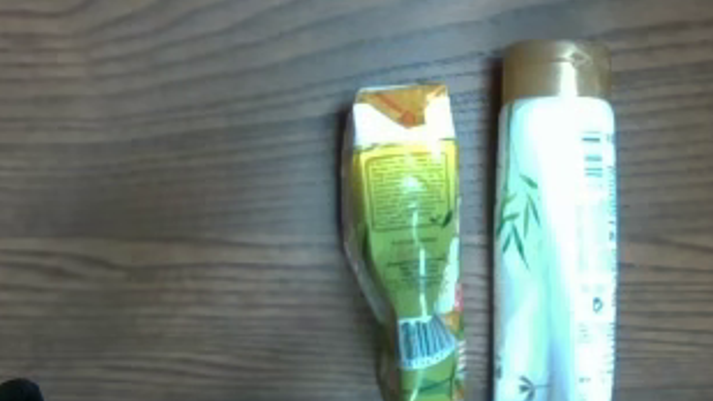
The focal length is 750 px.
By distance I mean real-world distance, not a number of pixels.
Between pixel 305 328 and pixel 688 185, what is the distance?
19.7cm

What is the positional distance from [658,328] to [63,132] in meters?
0.288

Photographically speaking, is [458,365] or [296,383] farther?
[296,383]

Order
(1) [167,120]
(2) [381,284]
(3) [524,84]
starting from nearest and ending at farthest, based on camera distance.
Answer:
(2) [381,284] < (3) [524,84] < (1) [167,120]

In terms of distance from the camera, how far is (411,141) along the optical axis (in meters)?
0.287

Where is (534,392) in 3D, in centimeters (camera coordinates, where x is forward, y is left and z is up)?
(31.1, -7.5, -8.0)

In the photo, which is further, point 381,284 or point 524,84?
point 524,84

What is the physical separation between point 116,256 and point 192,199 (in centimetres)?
4.0

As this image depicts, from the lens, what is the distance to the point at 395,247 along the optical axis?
0.941 ft

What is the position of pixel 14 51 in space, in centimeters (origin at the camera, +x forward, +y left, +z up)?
(33.6, 14.6, 6.5)

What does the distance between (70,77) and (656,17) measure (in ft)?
0.902

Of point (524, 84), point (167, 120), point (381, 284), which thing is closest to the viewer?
point (381, 284)

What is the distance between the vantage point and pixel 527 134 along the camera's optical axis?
0.307m

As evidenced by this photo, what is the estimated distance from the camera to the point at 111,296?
1.110 feet

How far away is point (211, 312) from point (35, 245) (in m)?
0.079

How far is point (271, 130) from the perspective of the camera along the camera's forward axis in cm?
34.2

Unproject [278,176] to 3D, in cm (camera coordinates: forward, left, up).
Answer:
(34.3, 3.4, 1.1)

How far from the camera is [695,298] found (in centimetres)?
35.5

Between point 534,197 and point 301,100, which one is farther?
point 301,100

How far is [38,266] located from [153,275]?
48mm

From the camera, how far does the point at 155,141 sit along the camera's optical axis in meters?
0.339

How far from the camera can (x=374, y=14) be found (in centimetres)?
34.5

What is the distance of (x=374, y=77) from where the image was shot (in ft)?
1.133
